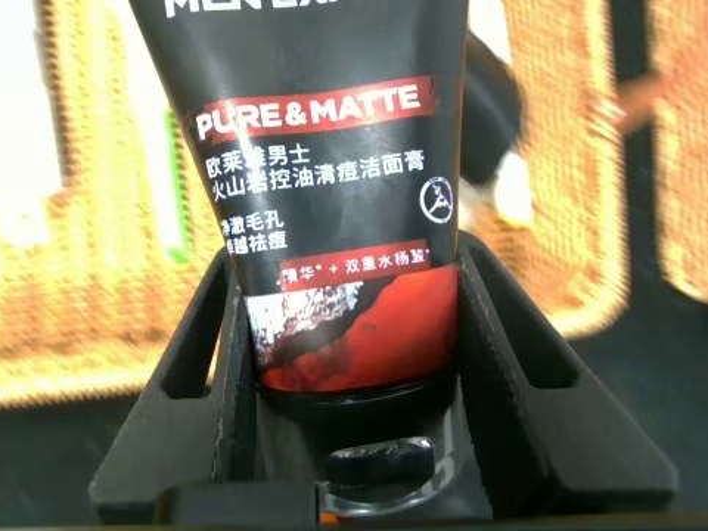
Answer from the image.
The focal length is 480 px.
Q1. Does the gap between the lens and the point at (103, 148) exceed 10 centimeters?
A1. Yes.

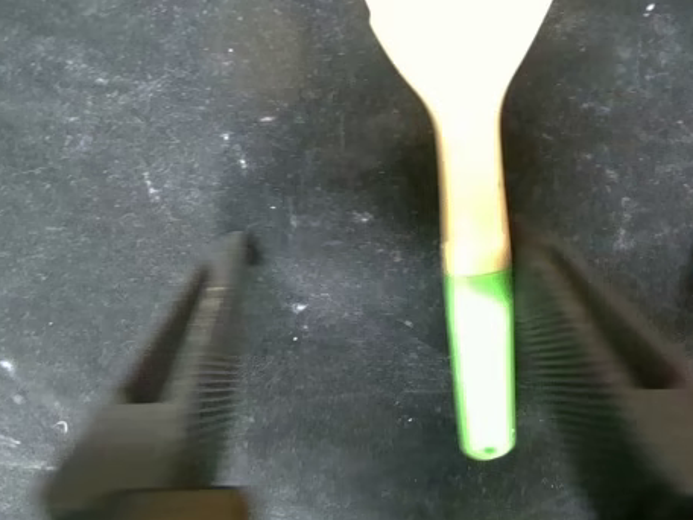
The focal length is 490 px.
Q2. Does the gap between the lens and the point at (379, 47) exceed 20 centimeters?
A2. No.

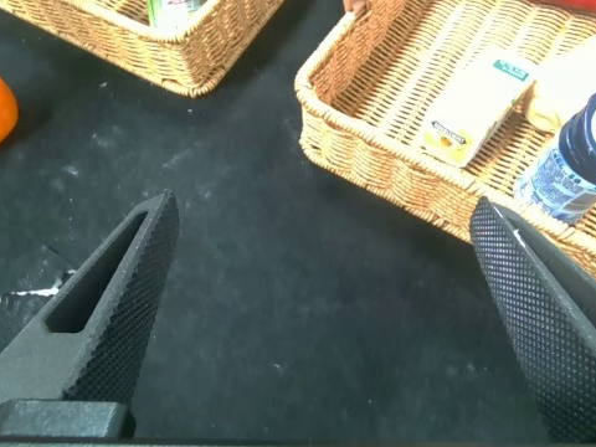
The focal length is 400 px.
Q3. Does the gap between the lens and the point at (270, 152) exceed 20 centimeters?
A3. Yes.

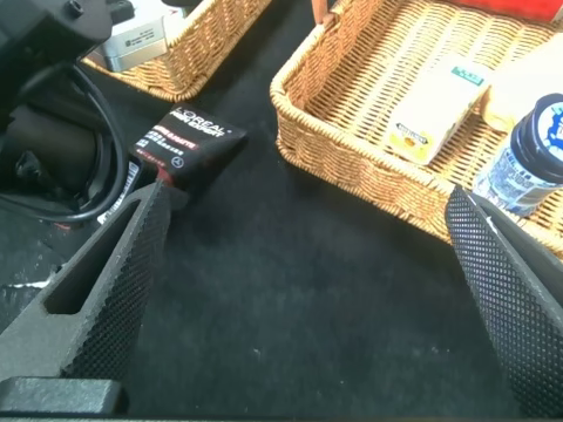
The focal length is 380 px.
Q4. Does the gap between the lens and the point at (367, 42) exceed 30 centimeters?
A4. Yes.

